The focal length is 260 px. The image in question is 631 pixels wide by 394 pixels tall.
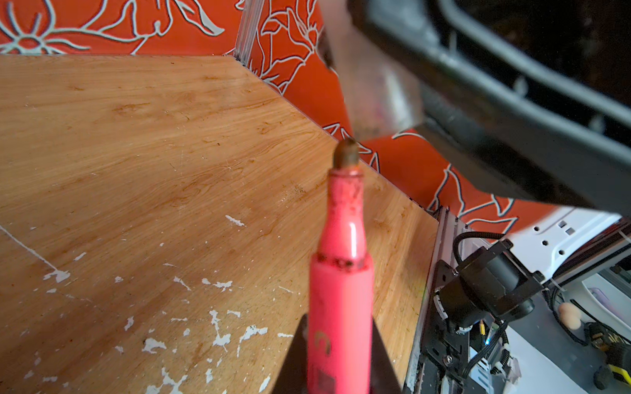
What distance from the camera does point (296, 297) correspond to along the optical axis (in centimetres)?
34.2

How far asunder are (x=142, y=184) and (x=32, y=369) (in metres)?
0.195

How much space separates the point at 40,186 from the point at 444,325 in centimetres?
54.9

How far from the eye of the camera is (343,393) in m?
0.058

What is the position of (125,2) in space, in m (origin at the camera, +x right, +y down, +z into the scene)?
(-0.362, -0.350, 0.499)

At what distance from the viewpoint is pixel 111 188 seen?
33.5 centimetres

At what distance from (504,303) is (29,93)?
0.688 m

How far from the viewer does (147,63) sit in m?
0.540

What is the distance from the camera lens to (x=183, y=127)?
0.461 m

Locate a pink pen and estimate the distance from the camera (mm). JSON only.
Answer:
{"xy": [341, 300], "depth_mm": 56}

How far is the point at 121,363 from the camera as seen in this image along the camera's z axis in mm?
240

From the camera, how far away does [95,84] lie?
0.441m

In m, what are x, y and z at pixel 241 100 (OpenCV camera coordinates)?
(-0.169, -0.211, 0.600)

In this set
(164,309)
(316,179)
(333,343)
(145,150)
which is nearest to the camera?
(333,343)

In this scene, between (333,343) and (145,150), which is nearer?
(333,343)

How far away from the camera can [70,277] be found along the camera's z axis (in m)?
0.264

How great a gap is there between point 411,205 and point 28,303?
0.601 metres

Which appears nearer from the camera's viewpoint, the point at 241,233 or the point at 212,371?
the point at 212,371
